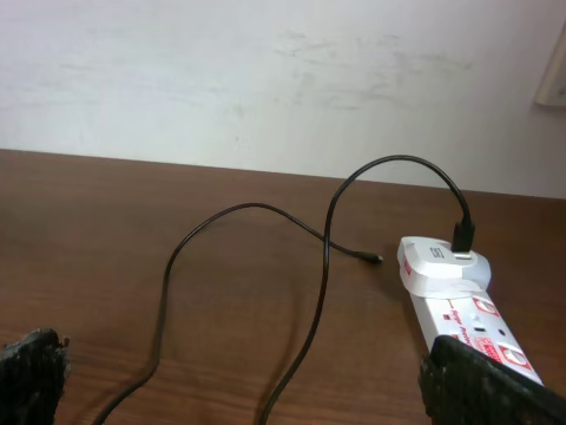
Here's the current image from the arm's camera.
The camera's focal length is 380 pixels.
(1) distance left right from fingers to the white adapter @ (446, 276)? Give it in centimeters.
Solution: right: 17.0
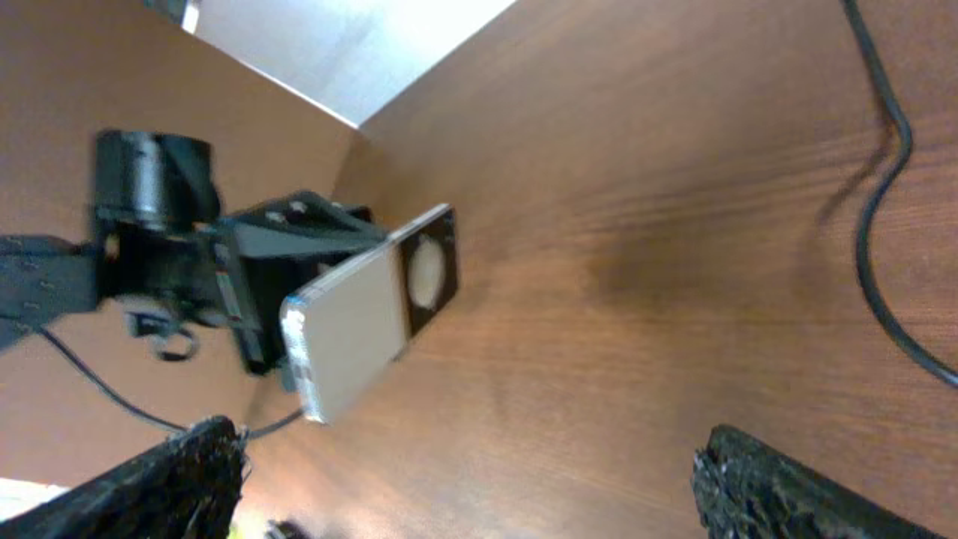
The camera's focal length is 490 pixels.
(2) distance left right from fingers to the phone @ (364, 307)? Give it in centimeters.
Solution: left: 5.9
